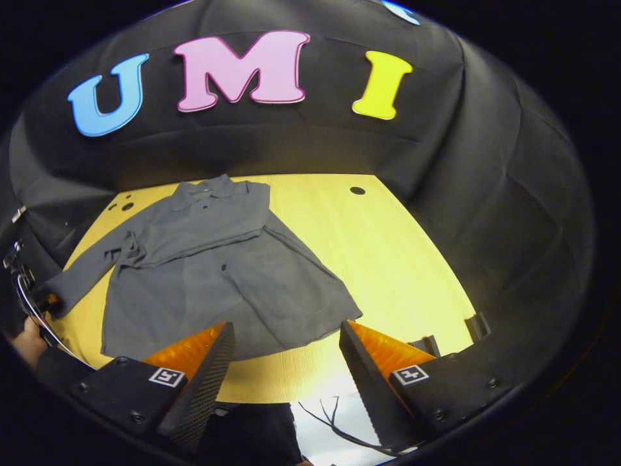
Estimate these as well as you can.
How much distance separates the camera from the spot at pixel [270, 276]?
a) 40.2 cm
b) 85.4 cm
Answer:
a
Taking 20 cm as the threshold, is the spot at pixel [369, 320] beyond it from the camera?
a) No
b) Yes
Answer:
b
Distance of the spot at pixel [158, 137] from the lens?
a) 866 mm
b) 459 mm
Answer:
b
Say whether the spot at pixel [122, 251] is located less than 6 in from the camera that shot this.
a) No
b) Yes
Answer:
a
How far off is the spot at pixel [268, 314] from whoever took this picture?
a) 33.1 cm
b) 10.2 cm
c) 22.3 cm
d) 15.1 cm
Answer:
a
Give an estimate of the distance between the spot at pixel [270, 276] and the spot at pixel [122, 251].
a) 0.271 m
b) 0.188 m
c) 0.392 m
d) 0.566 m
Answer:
c
